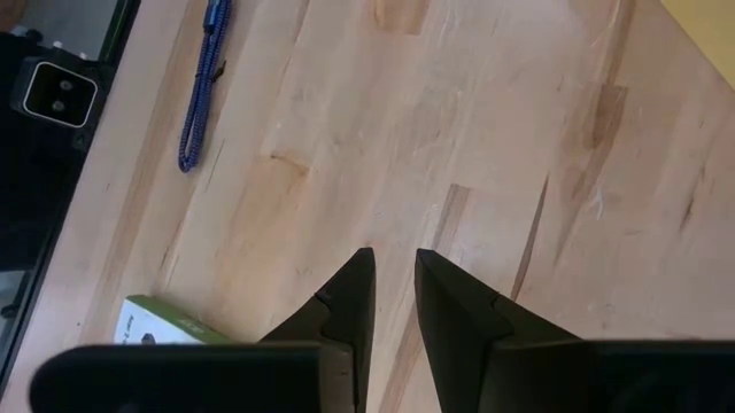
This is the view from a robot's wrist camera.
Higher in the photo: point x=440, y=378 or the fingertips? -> The fingertips are higher in the photo.
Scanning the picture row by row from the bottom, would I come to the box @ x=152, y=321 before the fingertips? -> Yes.
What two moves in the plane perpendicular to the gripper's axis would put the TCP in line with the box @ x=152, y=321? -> Move 15.1cm left and 10.1cm down.
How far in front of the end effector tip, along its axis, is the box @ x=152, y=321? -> Roughly 10.6cm.
